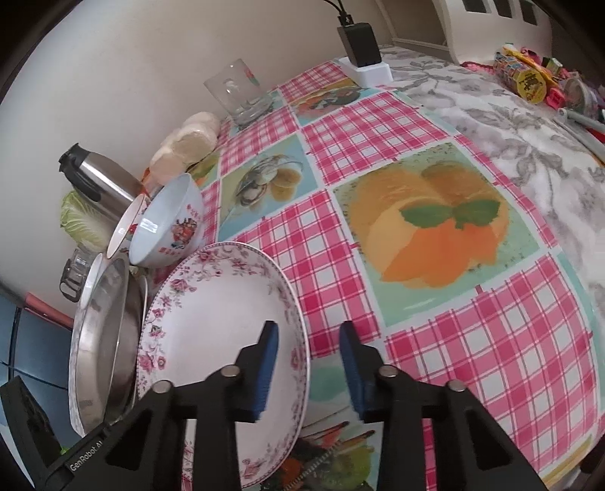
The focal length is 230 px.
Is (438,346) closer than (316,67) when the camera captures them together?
Yes

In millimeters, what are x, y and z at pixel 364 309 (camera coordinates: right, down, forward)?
(33, 25, 128)

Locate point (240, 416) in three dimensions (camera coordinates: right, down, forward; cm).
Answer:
(-2.2, 5.0, 6.4)

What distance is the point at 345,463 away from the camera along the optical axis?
0.090 metres

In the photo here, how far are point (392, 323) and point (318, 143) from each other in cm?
19.1

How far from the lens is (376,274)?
5.26 inches

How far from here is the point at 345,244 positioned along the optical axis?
0.152m

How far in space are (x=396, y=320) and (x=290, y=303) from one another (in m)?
0.058

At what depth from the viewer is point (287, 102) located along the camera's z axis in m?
0.320

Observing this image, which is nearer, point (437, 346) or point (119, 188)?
point (437, 346)

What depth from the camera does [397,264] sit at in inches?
5.11

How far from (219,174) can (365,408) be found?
1.034 ft

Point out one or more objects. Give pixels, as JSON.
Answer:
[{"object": "glass mug", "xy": [238, 94]}, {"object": "charger", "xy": [359, 45]}, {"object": "thermos", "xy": [98, 177]}, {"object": "steel plate", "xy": [101, 321]}]

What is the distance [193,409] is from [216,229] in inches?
7.90

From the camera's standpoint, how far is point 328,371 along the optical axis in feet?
0.398

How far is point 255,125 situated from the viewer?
0.324m

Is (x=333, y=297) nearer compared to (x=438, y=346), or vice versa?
(x=438, y=346)

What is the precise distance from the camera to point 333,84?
11.16 inches
